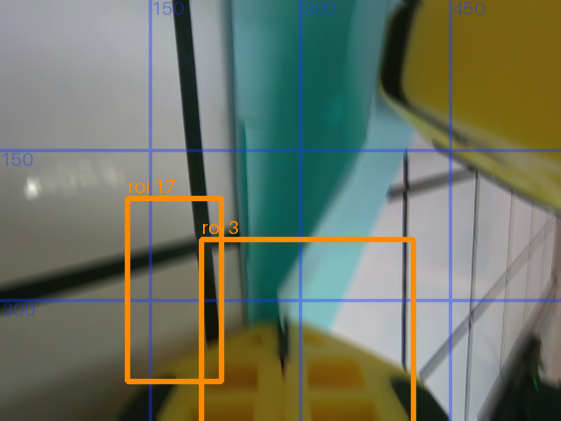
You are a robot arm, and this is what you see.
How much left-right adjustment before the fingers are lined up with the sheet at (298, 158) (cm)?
Right 0.4 cm.
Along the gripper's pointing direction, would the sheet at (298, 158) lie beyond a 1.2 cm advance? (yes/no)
Yes.
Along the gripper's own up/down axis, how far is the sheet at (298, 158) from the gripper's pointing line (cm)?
Up 4.4 cm.
